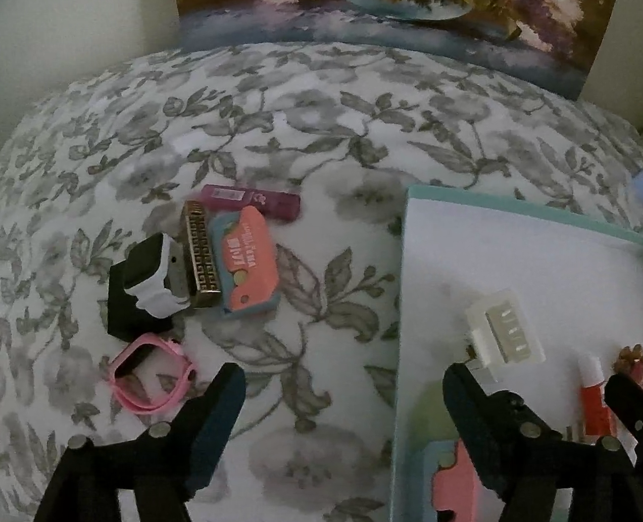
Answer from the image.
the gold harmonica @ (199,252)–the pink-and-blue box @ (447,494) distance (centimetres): 21
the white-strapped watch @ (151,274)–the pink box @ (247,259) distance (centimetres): 6
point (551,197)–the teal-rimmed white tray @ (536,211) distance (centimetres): 7
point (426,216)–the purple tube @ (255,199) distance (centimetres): 12
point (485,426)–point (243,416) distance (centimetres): 15
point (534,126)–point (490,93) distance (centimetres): 7
